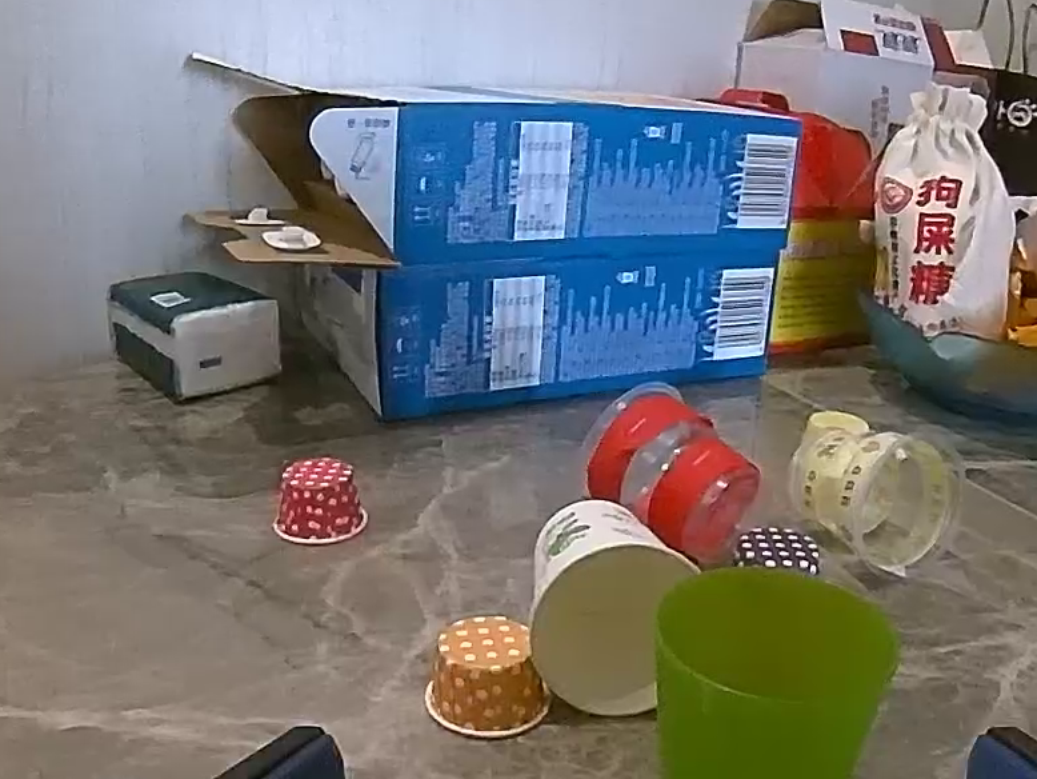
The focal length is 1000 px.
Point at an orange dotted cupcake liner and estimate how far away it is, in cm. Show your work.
Location: (487, 686)
Edges: (487, 616), (487, 736)
Size in pixels = 736 - 616 = 120 px
Physical size ≈ 4.7 cm
Depth = focal length × physical size / size in pixels = 1000 × 4.7 / 120 = 39.2 cm
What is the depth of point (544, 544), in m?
0.41
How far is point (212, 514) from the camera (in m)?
0.51
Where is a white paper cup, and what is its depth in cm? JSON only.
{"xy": [604, 572], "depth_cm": 36.6}
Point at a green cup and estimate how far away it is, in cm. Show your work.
Location: (797, 644)
Edges: (657, 721), (872, 721)
Size in pixels = 872 - 657 = 215 px
Physical size ≈ 6.4 cm
Depth = focal length × physical size / size in pixels = 1000 × 6.4 / 215 = 29.8 cm
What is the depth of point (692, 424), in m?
0.50
